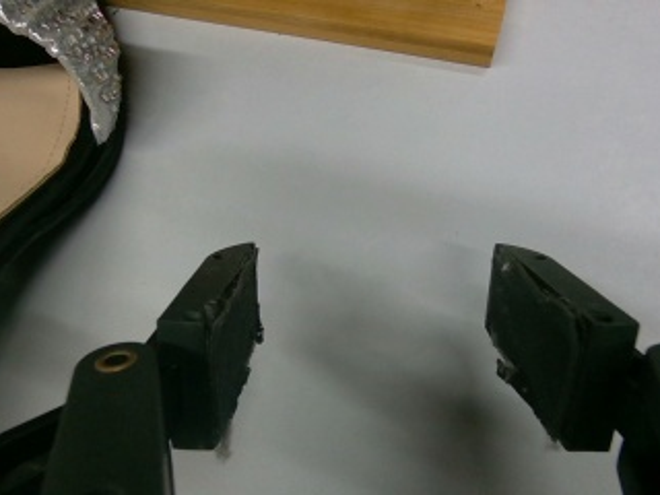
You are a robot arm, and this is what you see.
Q: Does the spot at column 227, row 392 lie beyond 13 cm of the camera?
[a] Yes [b] No
A: [b] No
Q: What is the depth value of the spot at column 225, row 392?
[a] 7.7 cm [b] 4.6 cm [c] 21.4 cm [d] 12.8 cm
A: [a] 7.7 cm
Q: Given 18 cm, is the spot at column 444, row 145 nearer the camera than that?
[a] Yes [b] No
A: [a] Yes
Q: If I drew a straight line from the spot at column 652, row 23 to the spot at column 225, row 392, how long would it be?
[a] 5.2 cm [b] 18.6 cm [c] 9.8 cm [d] 35.3 cm
A: [b] 18.6 cm
Q: From the camera, how far is the spot at column 419, row 283?
[a] 12.8 cm [b] 8.3 cm
A: [a] 12.8 cm
